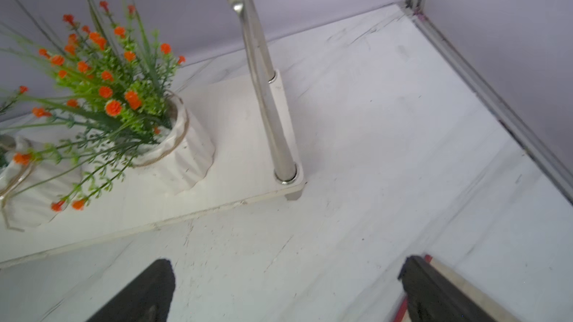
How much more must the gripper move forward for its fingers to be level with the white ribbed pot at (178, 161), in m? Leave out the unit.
0.167

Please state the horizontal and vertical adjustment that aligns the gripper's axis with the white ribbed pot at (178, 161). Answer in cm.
left 12.1; down 6.1

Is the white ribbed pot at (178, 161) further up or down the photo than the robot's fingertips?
up

